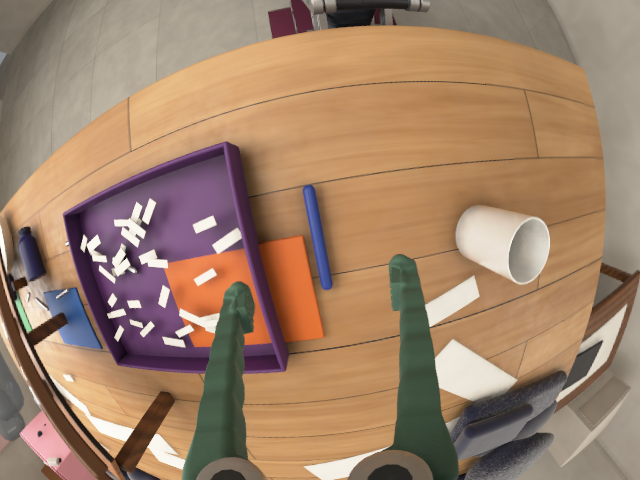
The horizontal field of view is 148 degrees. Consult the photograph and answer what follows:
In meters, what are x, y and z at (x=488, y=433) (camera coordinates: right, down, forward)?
(0.395, 0.453, 0.354)

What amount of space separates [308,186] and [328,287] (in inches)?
5.93

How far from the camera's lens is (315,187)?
0.352 m

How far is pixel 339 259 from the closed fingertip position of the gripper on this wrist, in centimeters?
20.5

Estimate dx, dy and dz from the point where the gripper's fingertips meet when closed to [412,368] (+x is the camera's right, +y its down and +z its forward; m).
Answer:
(0.030, 0.010, -0.103)

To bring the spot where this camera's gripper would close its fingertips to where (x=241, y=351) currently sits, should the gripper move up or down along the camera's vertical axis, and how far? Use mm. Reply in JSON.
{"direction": "down", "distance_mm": 22}

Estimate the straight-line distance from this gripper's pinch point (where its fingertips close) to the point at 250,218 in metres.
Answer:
0.211

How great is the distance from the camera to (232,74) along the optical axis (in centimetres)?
31.3

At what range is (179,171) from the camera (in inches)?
13.33

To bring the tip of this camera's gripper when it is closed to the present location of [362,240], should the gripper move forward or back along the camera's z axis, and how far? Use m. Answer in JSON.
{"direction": "forward", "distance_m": 0.197}

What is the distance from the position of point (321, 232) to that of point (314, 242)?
0.017m

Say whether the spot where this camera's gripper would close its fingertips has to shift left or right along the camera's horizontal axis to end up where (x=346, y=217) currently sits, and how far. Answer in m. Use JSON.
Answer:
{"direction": "right", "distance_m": 0.039}

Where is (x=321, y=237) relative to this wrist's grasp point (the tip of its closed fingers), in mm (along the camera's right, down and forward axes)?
(2, -35, 179)

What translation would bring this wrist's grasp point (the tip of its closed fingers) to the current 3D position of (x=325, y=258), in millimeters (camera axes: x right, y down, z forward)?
(8, -4, 186)

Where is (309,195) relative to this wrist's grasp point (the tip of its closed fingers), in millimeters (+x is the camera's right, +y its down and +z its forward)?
(-14, -92, 166)

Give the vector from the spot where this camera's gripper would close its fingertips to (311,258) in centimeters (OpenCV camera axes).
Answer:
(-1.3, -0.3, 20.3)

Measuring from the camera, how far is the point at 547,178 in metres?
0.338

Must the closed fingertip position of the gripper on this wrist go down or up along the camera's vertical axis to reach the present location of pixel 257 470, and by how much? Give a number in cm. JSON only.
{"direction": "down", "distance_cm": 2.1}

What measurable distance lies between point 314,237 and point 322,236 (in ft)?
0.038

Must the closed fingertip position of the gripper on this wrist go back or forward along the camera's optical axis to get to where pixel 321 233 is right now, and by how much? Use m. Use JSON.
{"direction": "forward", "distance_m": 0.179}
